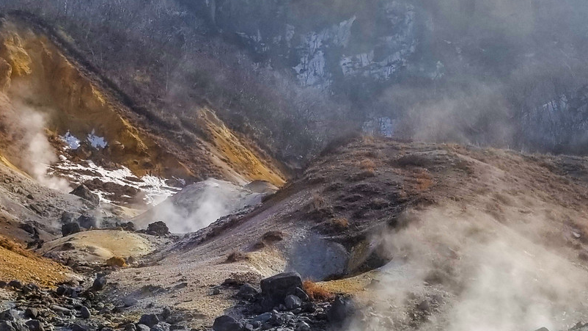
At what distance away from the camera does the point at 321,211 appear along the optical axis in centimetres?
3474

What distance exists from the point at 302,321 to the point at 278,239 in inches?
372

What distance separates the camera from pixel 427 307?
82.6 ft

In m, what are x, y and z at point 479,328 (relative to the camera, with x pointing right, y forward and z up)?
(5.11, 24.95, -4.55)

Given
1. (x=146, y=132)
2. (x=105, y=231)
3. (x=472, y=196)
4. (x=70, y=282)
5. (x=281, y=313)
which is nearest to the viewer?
(x=281, y=313)

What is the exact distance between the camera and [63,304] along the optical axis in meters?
24.2

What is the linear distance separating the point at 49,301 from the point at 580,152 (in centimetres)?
6273

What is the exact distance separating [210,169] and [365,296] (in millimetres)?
47540

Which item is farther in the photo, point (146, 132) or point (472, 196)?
point (146, 132)

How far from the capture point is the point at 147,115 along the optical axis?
74.8 m

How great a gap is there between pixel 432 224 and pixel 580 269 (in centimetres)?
489

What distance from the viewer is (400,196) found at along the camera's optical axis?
34135mm

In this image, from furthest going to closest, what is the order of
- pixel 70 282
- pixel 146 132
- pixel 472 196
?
pixel 146 132
pixel 472 196
pixel 70 282

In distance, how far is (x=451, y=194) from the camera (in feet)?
110

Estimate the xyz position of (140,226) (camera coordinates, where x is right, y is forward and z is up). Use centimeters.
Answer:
(-907, 5068, -359)

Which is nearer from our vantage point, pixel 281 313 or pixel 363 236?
pixel 281 313

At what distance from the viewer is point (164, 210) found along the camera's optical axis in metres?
54.2

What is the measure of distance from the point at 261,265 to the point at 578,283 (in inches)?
398

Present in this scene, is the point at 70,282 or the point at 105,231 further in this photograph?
the point at 105,231

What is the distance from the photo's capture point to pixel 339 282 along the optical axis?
27059 millimetres

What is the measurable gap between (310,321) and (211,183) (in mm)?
35030

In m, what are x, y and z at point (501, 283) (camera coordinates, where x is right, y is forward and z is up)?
(6.24, 27.27, -3.60)

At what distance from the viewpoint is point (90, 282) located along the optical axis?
1178 inches
